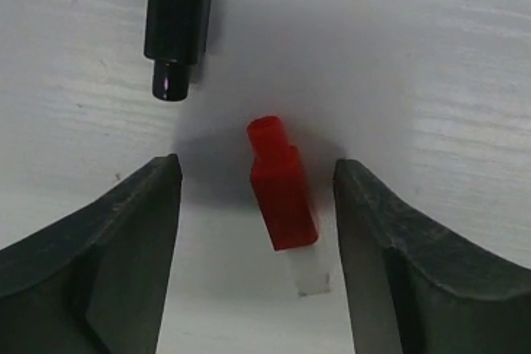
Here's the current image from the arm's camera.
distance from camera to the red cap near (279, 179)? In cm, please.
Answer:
Approximately 14 cm.
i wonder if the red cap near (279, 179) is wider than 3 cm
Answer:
Nope.
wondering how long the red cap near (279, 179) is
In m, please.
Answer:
Roughly 0.04 m at its longest.
